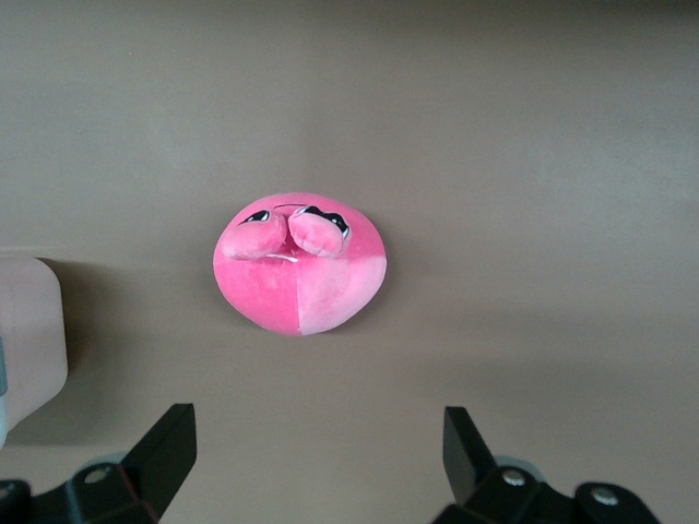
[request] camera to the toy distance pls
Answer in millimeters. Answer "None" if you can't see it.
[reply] 402
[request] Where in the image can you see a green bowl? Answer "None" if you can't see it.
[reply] None
